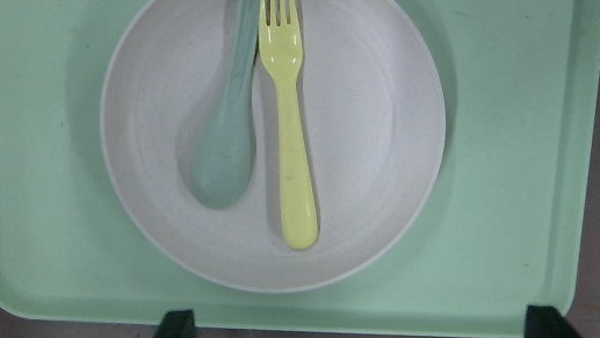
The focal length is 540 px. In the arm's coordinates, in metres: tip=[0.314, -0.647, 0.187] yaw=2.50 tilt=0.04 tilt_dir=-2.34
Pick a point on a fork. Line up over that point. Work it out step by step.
Fork: pixel (280, 34)
Where the gripper would land: (335, 196)
Offset right in the picture ≈ -0.031 m
Offset up in the picture ≈ 0.102 m
Picture right, in the arm's axes = (cos(yaw), sin(yaw)) = (cos(2.50), sin(2.50)) = (-0.801, 0.598)
Picture up, in the arm's axes = (-sin(yaw), cos(yaw)) = (-0.598, -0.801)
Move = offset right · picture right + offset up · picture up = -0.031 · (-0.801, 0.598) + 0.102 · (-0.598, -0.801) = (-0.036, -0.100) m
Target = tip + move = (0.314, -0.647) + (-0.036, -0.100) = (0.278, -0.747) m
Distance to move = √((-0.036)² + (-0.100)²) = 0.106 m
Lined up before moving (within 0.02 m)? 0.106 ≥ 0.02, so no
